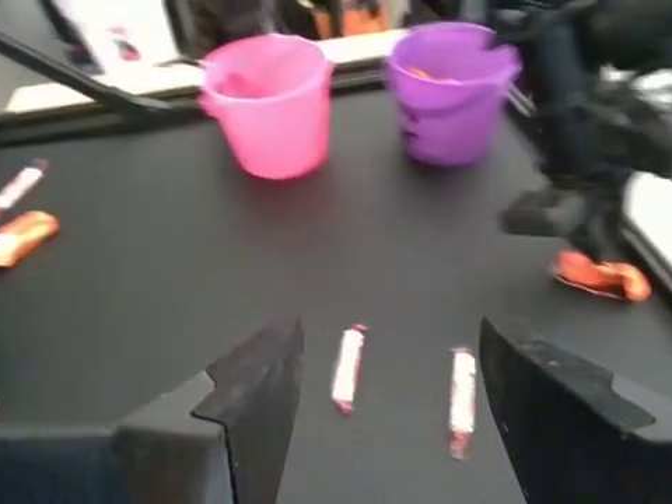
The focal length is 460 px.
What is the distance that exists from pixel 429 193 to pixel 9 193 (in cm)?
50.9

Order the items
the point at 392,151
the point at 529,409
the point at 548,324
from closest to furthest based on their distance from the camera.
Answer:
the point at 529,409 < the point at 548,324 < the point at 392,151

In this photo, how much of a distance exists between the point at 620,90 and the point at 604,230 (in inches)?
4.72

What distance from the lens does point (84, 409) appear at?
0.380 m

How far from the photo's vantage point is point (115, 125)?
642 mm

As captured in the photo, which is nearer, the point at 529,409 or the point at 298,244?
the point at 529,409

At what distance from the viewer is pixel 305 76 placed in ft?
1.804

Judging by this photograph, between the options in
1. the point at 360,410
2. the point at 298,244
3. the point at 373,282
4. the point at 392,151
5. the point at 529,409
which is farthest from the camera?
the point at 392,151

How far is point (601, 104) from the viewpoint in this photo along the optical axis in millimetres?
319

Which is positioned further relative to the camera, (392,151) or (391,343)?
(392,151)

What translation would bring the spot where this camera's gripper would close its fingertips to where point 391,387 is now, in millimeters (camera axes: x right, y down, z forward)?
(30, 90, 259)

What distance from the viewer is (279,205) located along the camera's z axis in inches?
20.64

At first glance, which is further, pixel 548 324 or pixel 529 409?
pixel 548 324

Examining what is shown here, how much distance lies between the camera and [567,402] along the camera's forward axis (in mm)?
68

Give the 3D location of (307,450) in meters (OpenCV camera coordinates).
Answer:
(-0.021, 0.149, 0.341)

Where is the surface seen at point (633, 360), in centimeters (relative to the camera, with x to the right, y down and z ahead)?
(24.5, 8.9, 36.1)

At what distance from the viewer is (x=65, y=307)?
45.4cm

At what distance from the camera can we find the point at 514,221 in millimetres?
340

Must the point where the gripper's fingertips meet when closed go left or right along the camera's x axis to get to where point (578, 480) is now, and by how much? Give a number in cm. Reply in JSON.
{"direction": "right", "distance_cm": 2.1}

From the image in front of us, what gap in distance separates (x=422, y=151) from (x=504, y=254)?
169 mm

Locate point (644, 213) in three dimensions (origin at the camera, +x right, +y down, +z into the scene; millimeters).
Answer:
(329, -41, 468)

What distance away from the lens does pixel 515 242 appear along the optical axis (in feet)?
1.492

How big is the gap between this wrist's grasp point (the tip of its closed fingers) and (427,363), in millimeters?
286

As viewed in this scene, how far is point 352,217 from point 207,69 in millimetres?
233

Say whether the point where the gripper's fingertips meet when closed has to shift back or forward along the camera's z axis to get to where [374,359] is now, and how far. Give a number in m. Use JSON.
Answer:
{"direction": "forward", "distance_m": 0.276}

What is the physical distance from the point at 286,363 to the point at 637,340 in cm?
39.1

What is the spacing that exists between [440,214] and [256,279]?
0.677 feet
